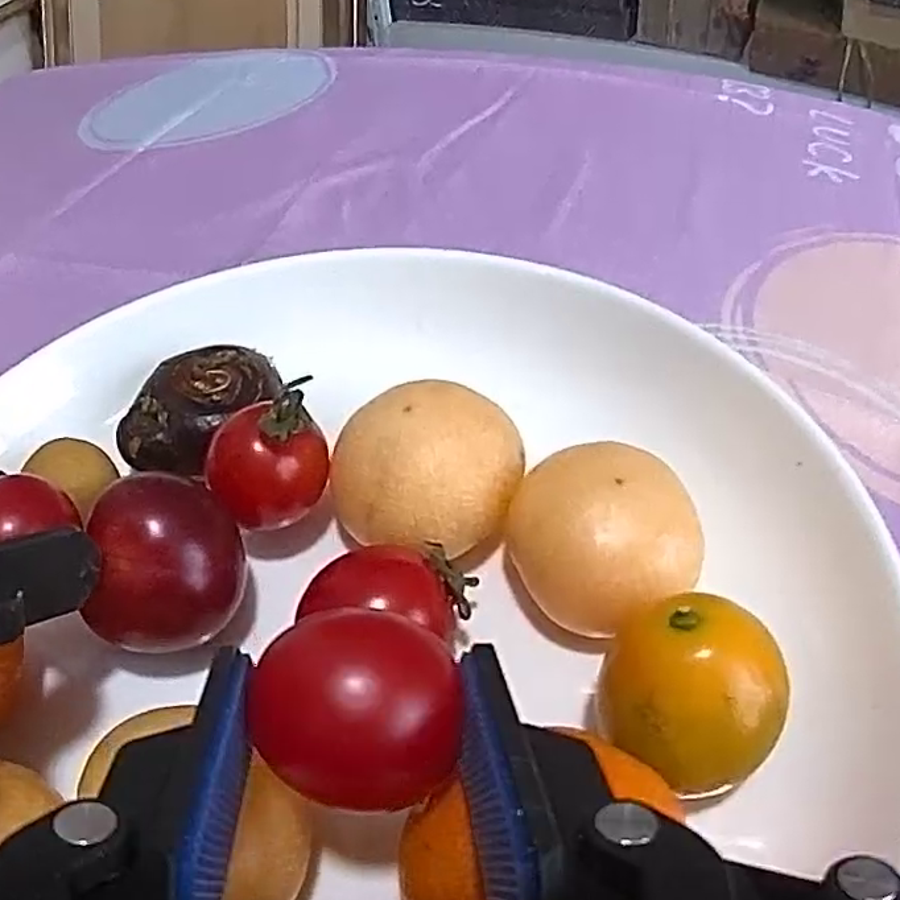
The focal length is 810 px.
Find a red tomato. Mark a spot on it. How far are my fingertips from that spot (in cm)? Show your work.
Where the fingertips would meet: at (357, 693), depth ≈ 12.9 cm
Red tomato: at (353, 701), depth ≈ 10.4 cm
Ahead = object depth − fingertip depth = 10.4 − 12.9 = -2.5 cm
Right of the fingertips ≈ -0.1 cm
Down from the fingertips ≈ -0.6 cm
Total distance = √(ahead² + right² + down²) = √((-2.5)² + (-0.1)² + (-0.6)²) = 2.6 cm
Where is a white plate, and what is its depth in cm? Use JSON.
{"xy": [837, 564], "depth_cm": 15.0}
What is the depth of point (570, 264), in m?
0.284
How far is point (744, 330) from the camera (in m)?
0.247
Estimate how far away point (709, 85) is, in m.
0.386
